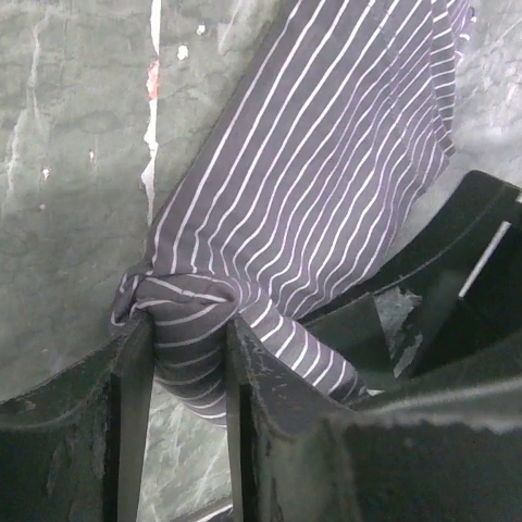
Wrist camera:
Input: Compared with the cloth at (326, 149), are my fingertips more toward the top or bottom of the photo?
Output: The fingertips are closer to the bottom edge than the cloth at (326, 149).
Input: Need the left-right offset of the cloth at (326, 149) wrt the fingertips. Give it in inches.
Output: From here, 1.9in right.
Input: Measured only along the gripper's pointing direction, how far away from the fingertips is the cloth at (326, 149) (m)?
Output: 0.060m.
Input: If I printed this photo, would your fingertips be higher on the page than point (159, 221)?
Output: No.
